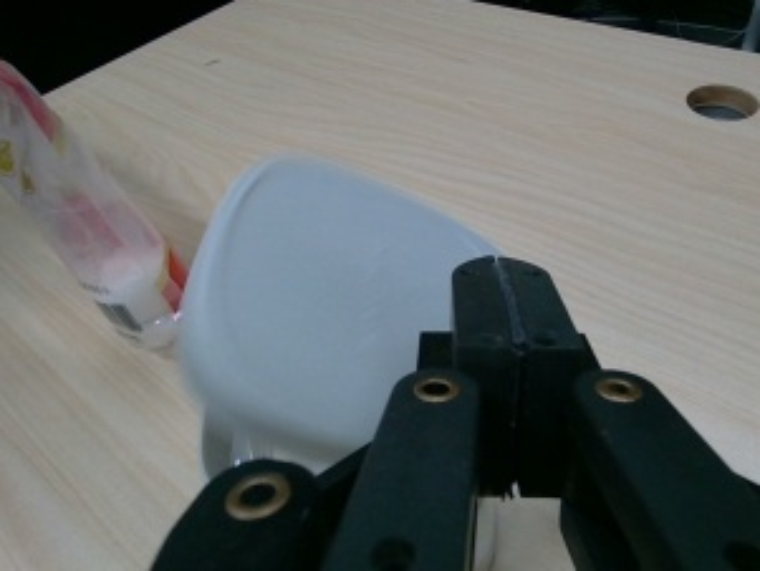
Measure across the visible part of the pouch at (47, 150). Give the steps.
Physical size ~ 3.3 cm
Opposite edges: (4, 185), (71, 131)
Apparent size = sqrt((71 - 4)**2 + (185 - 131)**2) = 86 px
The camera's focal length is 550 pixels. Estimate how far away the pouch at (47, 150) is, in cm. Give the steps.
Distance from the camera = focal length * physical size / apparent size = 550 * 3.3 / 86 = 21.1 cm
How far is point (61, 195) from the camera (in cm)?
22.6
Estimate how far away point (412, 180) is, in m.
0.372
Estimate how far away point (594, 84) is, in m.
0.433
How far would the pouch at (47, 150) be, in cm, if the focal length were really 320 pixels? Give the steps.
Distance from the camera = focal length * physical size / apparent size = 320 * 3.3 / 86 = 12.3 cm
